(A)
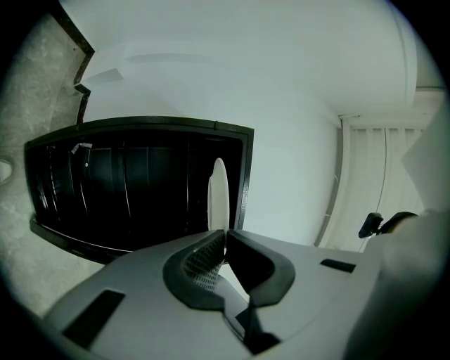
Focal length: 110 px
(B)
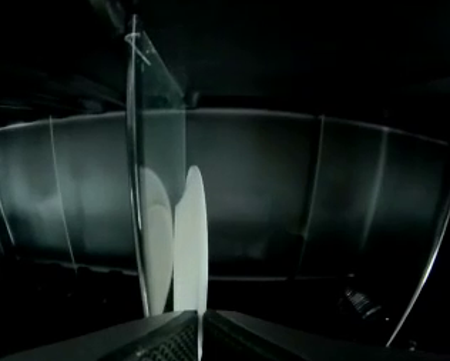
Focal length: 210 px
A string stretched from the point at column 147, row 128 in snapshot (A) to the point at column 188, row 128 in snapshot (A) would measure ten centimetres.
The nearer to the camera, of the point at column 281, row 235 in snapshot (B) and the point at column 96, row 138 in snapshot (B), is the point at column 96, row 138 in snapshot (B).
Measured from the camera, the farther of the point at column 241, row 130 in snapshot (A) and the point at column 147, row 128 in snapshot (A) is the point at column 241, row 130 in snapshot (A).
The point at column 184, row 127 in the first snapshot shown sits twenty-three centimetres from the camera.
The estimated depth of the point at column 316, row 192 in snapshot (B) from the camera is thirty-three centimetres.
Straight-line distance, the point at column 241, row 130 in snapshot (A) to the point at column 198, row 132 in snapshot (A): eleven centimetres.
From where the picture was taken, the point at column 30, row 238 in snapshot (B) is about thirty-two centimetres away.
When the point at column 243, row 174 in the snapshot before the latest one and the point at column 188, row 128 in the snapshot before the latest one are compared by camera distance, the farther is the point at column 243, row 174 in the snapshot before the latest one.
